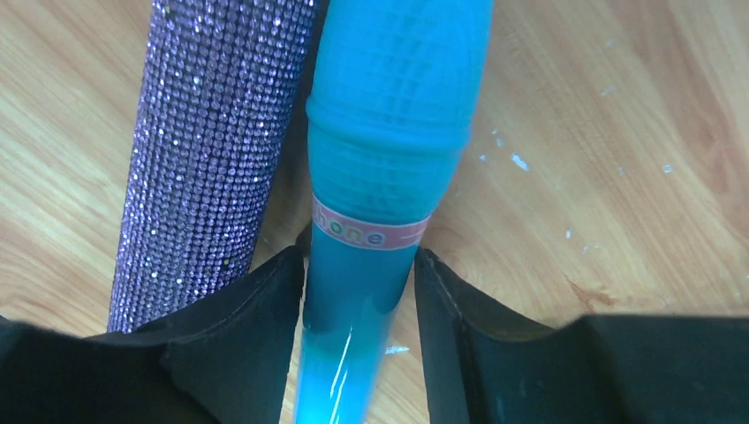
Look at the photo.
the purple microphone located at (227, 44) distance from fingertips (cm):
8.8
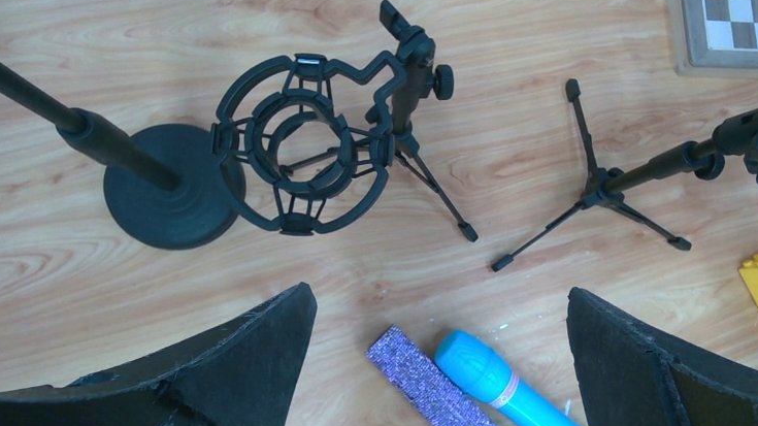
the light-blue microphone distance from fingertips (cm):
24.2
